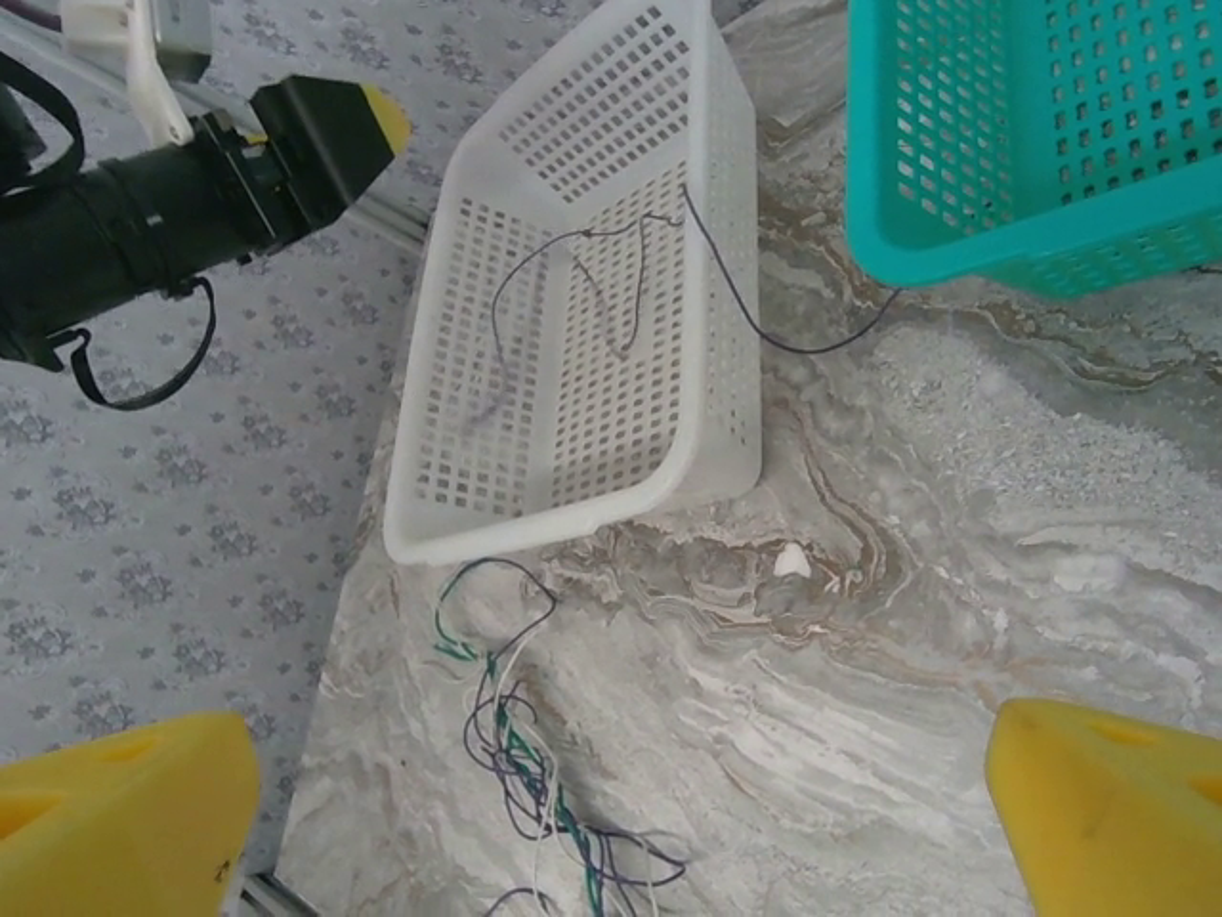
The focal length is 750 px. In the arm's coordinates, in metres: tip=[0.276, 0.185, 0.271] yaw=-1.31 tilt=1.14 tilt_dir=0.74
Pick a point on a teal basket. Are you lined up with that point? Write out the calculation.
Teal basket: pixel (1037, 138)
Where the gripper would land if it went straight down: (1162, 807)
Offset right in the image ~ 0.043 m, ignoring height (the point only appears left of the landing spot because of the viewpoint)
Offset up in the image ~ 0.279 m
Image right, in the arm's axes = (cos(yaw), sin(yaw)) = (cos(-1.31), sin(-1.31)) = (0.258, -0.966)
Image up, in the arm's axes = (-sin(yaw), cos(yaw)) = (0.966, 0.258)
Move = offset right * image right + offset up * image up = 0.043 * (0.258, -0.966) + 0.279 * (0.966, 0.258) = (0.281, 0.030) m
Goal = tip + move = (0.276, 0.185) + (0.281, 0.030) = (0.557, 0.215) m
Length of the move = sqrt(0.281**2 + 0.030**2) = 0.283 m
Lined up (within 0.02 m)? 0.283 >= 0.02, so no
